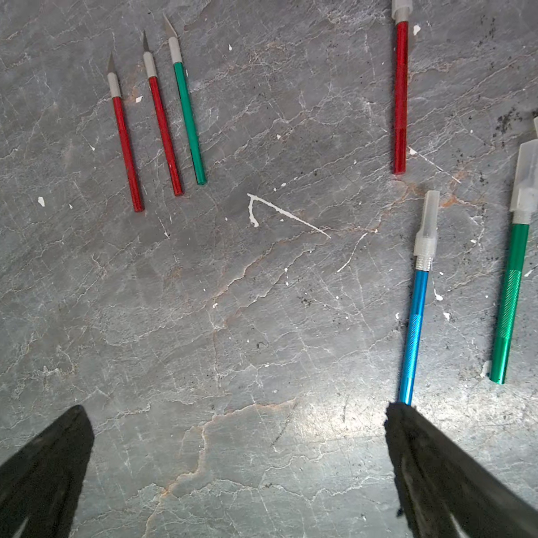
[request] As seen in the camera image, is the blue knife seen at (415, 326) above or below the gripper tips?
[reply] above
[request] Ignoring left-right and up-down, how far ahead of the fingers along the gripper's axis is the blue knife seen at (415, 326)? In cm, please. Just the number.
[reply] 9.6
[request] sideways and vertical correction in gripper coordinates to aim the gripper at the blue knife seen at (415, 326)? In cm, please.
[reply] right by 11.6, down by 3.9
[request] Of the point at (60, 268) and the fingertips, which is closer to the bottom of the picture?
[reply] the fingertips
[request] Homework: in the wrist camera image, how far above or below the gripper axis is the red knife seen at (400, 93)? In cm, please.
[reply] up by 8.9
